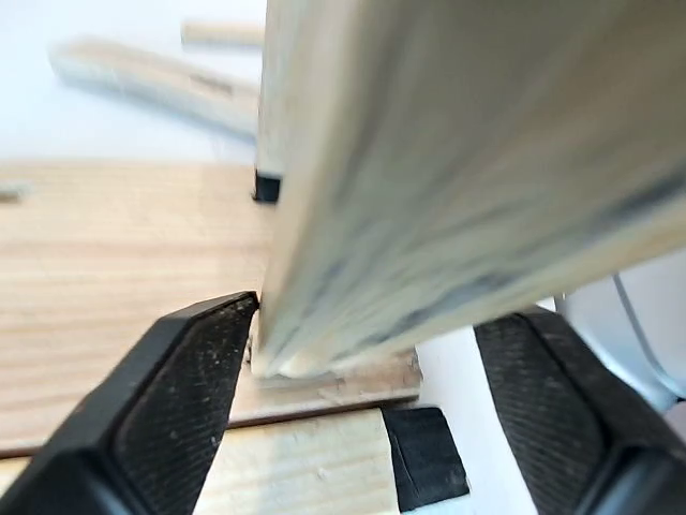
How much farther away does the spot at (159, 187) sit than the spot at (449, 461)?
around 2.9 centimeters
Which of the spot at (364, 429) and the spot at (495, 372) is at the greater distance from the camera?
the spot at (364, 429)
How far away does the spot at (36, 399) sit from the point where this was shot?
around 10.5 centimeters
How far from the spot at (495, 372) is the spot at (36, 399)?
around 14.2 centimeters
Which one is more in the foreground, the spot at (195, 371) or the spot at (323, 424)?
the spot at (195, 371)
The spot at (364, 429) is how far from the spot at (323, 424)?
around 1.6 centimeters
